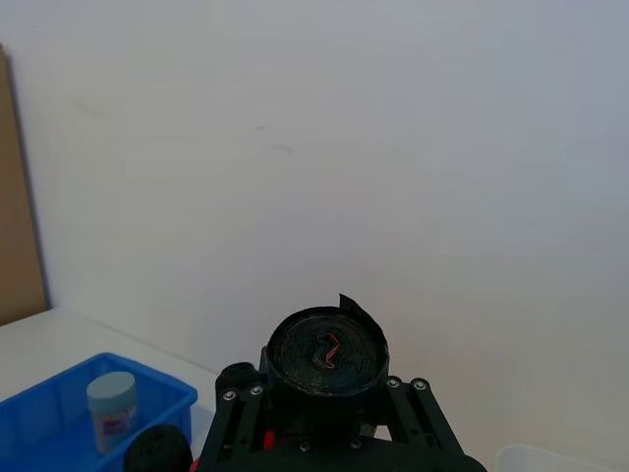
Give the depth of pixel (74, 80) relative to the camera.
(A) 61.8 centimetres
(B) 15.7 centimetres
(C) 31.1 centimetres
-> (A)
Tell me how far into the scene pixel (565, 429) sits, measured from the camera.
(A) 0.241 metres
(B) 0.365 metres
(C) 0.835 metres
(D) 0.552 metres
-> (B)
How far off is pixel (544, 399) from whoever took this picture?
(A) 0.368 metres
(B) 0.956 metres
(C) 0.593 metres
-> (A)
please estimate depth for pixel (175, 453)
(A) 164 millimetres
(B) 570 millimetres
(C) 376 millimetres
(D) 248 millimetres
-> (D)
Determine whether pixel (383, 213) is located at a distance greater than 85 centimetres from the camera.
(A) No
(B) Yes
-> (A)
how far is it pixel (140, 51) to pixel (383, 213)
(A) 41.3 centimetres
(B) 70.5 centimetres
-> (A)
